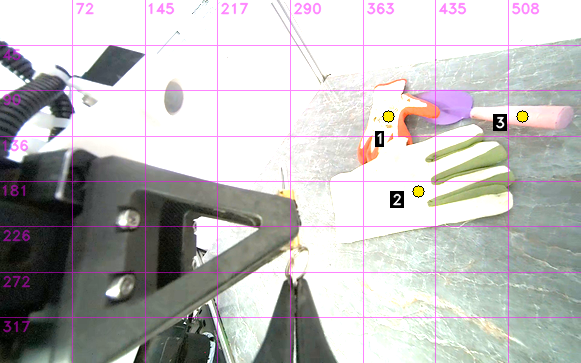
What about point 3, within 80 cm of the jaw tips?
yep
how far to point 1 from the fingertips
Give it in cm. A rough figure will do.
~42 cm
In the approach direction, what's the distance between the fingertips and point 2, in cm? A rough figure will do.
~21 cm
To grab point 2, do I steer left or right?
right
